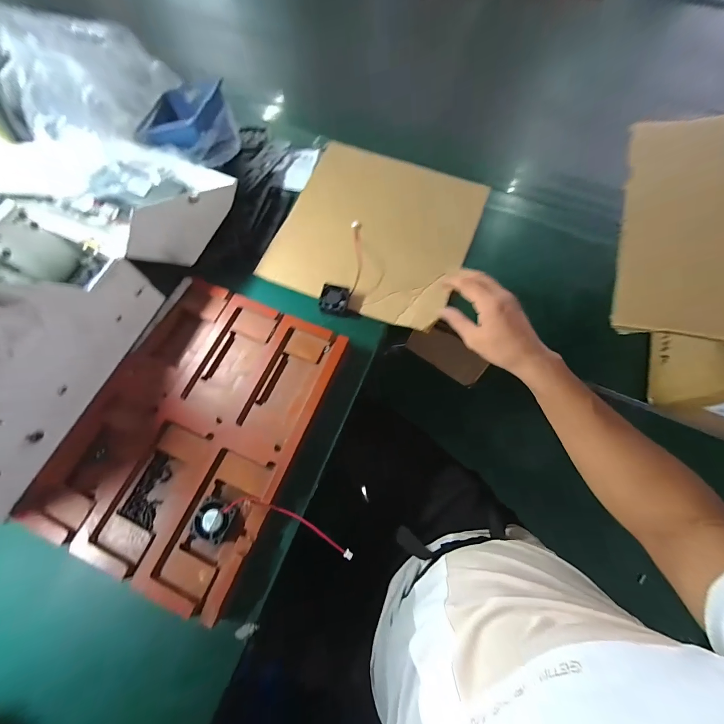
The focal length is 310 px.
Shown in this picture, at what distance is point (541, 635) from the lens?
27.2 cm

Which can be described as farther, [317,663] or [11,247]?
[317,663]

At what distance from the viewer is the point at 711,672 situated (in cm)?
16.9

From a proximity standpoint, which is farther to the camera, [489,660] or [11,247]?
[11,247]

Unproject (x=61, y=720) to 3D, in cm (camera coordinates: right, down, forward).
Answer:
(-30.8, 36.8, 31.8)

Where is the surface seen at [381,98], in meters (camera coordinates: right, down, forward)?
(0.061, -0.821, 0.964)

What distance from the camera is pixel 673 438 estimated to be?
0.55 metres

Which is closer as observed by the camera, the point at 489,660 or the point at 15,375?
the point at 489,660

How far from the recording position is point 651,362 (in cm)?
42.8

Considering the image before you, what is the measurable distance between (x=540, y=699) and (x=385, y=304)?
411 mm

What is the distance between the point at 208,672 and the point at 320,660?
185mm

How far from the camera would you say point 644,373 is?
431 millimetres

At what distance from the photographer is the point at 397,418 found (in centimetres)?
56.3

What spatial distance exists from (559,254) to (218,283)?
1.796ft

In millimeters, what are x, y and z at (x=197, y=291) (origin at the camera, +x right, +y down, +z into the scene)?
(-238, -102, 450)

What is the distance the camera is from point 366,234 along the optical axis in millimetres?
512

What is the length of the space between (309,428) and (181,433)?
158mm

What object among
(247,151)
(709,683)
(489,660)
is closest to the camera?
(709,683)

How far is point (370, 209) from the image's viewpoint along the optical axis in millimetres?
532

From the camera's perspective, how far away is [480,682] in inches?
10.18

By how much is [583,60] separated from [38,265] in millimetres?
1215

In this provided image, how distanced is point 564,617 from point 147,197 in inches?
27.77

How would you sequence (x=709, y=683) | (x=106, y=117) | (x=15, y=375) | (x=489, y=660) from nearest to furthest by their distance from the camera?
(x=709, y=683), (x=489, y=660), (x=15, y=375), (x=106, y=117)
